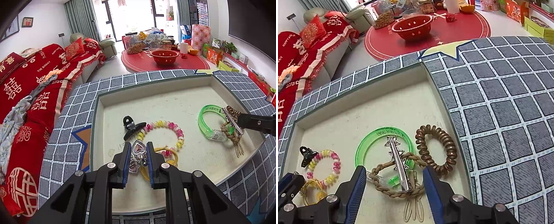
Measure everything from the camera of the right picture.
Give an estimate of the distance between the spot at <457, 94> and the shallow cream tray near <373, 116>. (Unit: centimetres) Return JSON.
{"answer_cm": 12.9}
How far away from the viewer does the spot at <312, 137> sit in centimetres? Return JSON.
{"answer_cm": 24.2}
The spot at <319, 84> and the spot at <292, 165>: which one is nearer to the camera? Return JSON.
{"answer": "spot at <292, 165>"}
